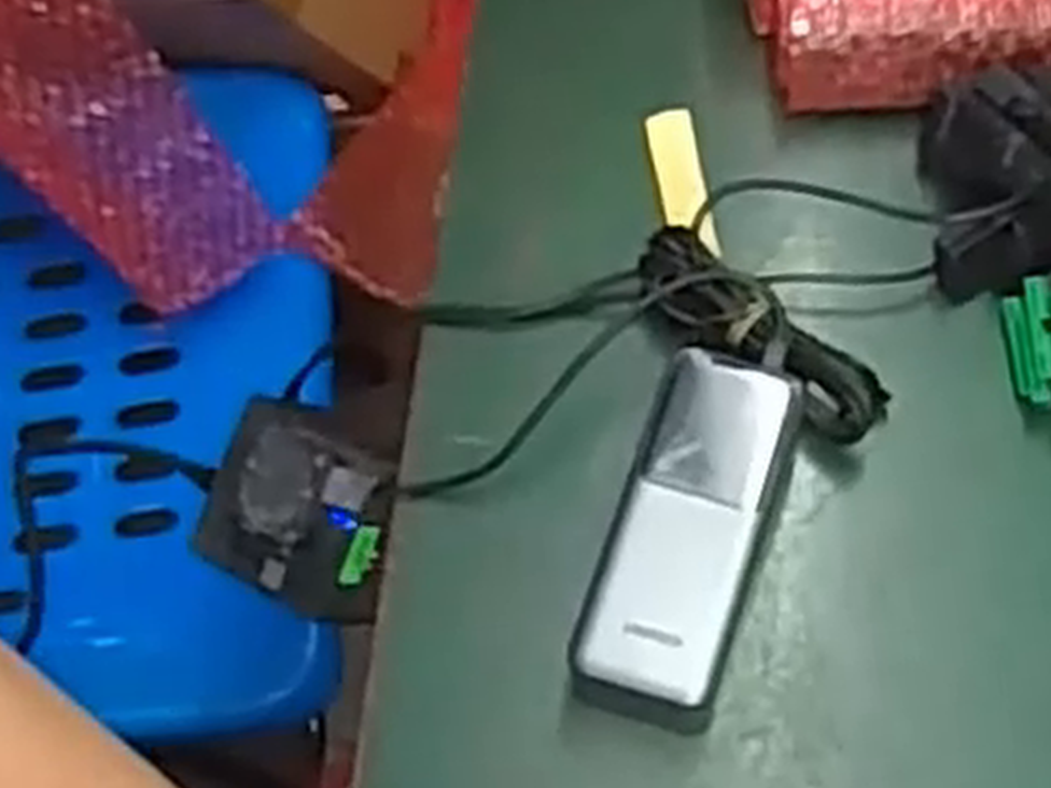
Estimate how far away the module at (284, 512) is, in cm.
67.4
